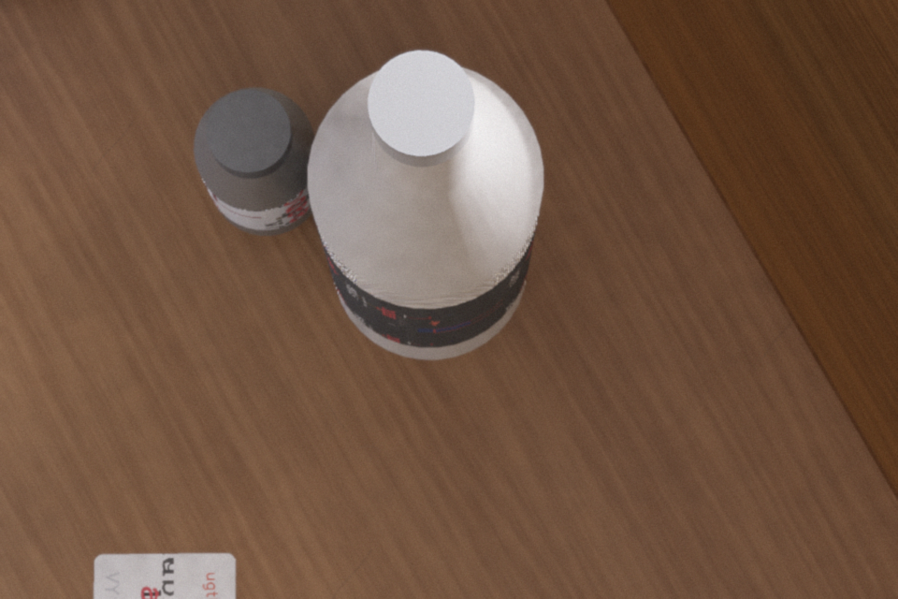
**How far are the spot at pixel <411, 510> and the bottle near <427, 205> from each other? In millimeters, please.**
247 millimeters

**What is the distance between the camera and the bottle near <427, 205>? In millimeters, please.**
824 millimeters

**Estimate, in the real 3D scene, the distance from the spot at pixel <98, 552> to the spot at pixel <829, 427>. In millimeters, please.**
285 millimeters

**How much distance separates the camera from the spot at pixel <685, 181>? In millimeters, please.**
1062 millimeters

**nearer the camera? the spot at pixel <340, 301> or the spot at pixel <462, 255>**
The spot at pixel <462, 255>

